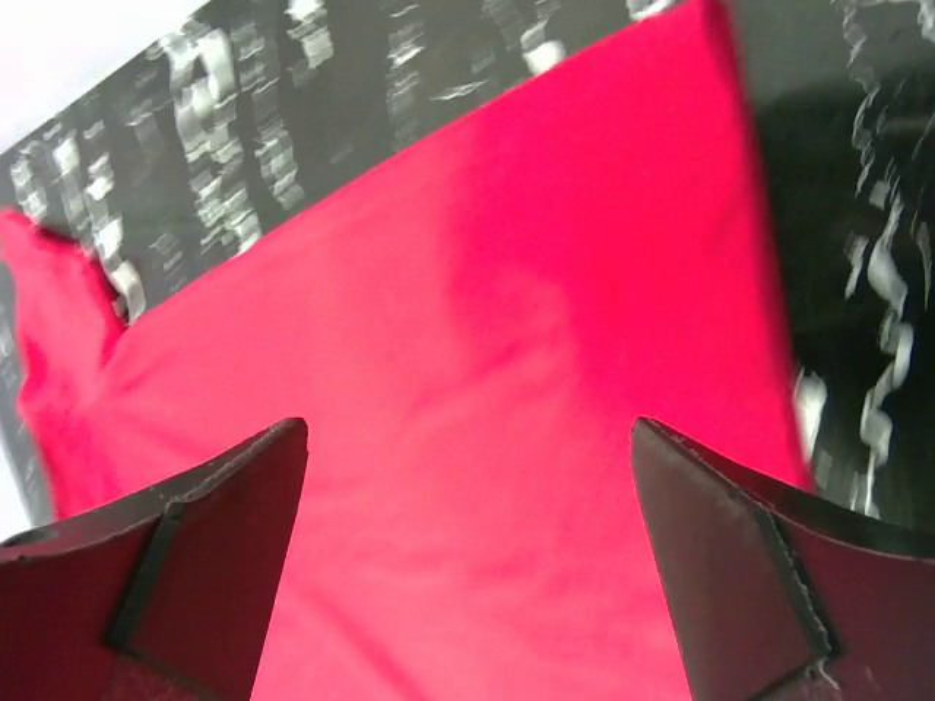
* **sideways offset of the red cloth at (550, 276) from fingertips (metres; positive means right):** 0.027
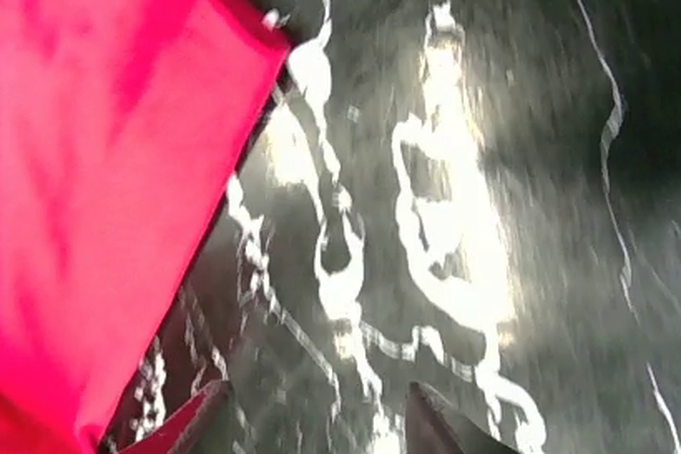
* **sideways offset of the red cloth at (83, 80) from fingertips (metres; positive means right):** -0.084
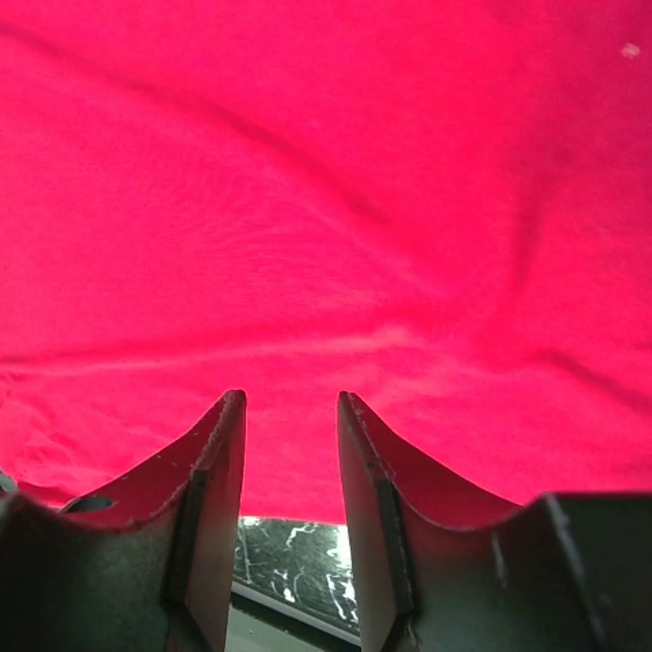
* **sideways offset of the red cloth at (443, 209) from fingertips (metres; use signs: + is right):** 0.058
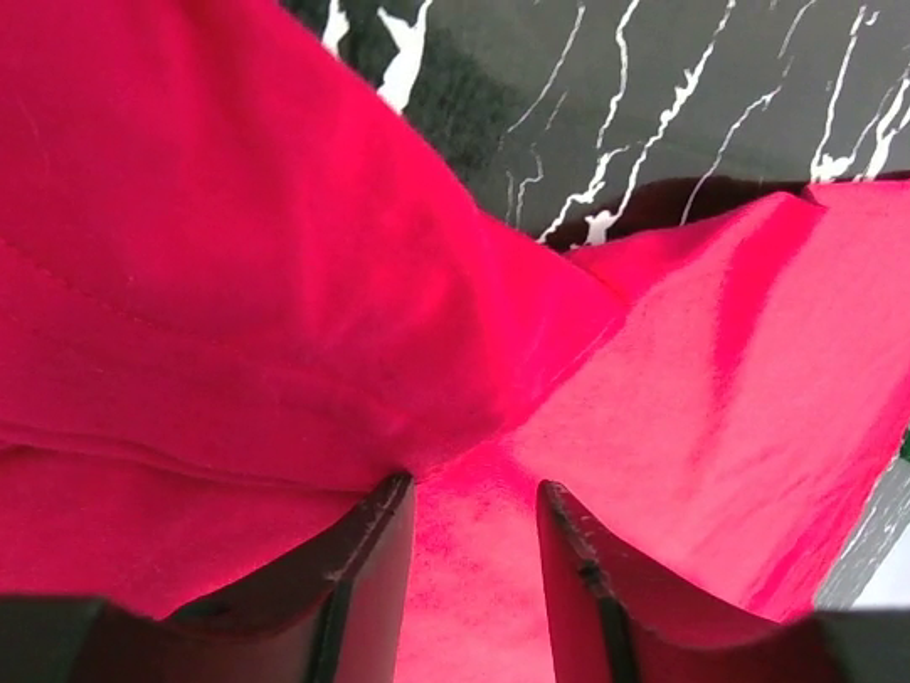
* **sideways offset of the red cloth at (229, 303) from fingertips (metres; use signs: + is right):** -0.036
